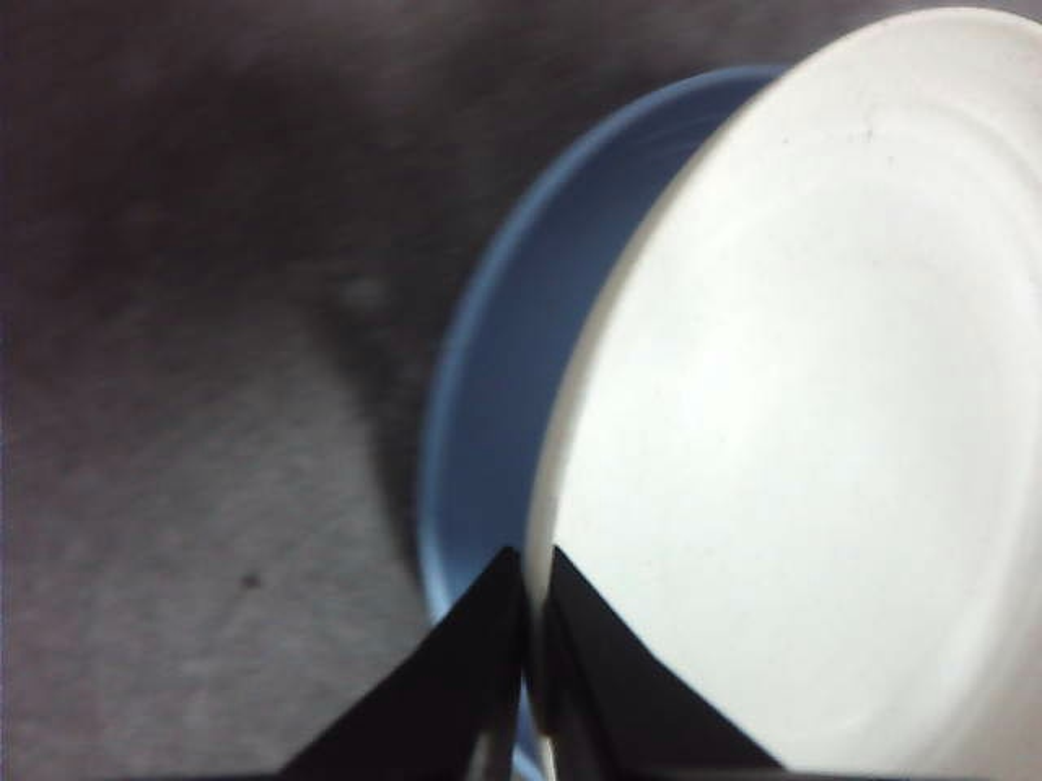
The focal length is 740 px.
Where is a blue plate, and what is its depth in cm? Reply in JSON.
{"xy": [547, 261], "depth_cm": 17.4}
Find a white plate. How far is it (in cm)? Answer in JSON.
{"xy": [790, 475], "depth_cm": 15.1}
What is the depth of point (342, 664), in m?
0.178
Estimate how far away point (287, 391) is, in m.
0.162
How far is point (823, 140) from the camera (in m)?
0.127
